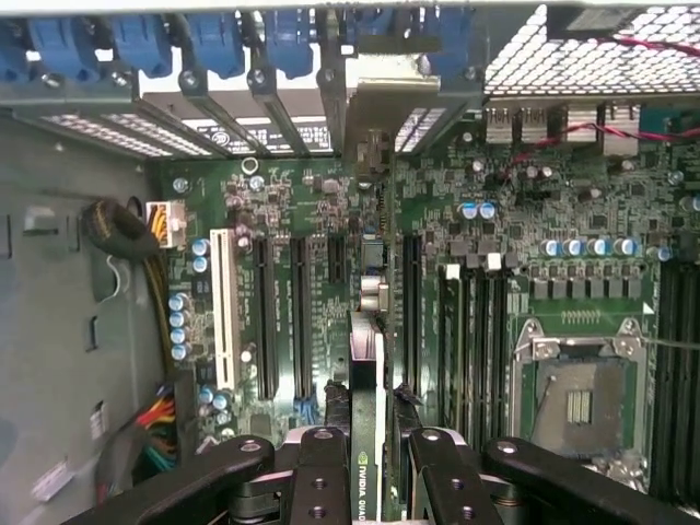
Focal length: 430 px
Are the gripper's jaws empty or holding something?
The jaws are holding a card between them.

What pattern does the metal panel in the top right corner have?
A grid of small holes

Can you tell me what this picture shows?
A black gripper holds a graphics card over a green motherboard inside an open computer case.

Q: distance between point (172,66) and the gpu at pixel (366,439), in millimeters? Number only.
123

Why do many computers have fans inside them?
Fans move air through the computer to carry heat away from its parts.

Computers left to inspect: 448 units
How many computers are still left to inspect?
There are 448 units left to inspect.

